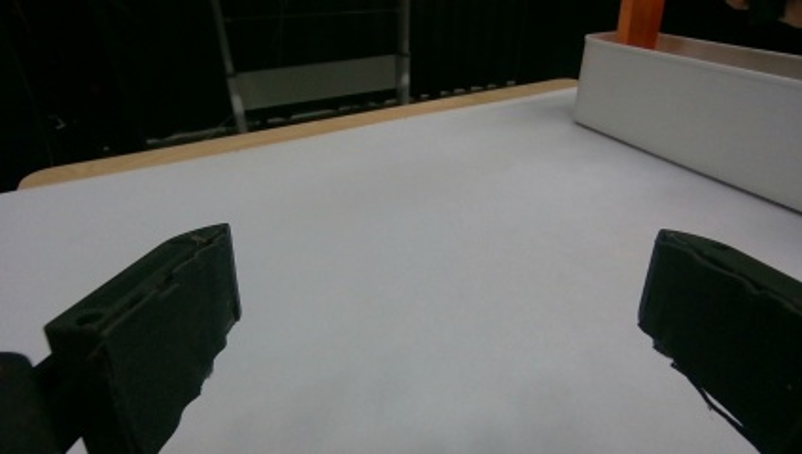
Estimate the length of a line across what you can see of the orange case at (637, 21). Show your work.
Actual size ≈ 4.0 cm
Opposite edges: (620, 19), (659, 25)
Size in the image = √((659 - 620)² + (25 - 19)²) = 39 px
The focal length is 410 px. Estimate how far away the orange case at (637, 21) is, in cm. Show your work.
Distance from the camera = focal length × actual size / size in the image = 410 × 4.0 / 39 = 42.1 cm
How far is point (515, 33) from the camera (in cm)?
258.6
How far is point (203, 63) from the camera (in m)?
1.862
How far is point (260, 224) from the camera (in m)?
0.307
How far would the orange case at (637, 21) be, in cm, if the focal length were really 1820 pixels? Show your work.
Distance from the camera = focal length × actual size / size in the image = 1820 × 4.0 / 39 = 186.7 cm
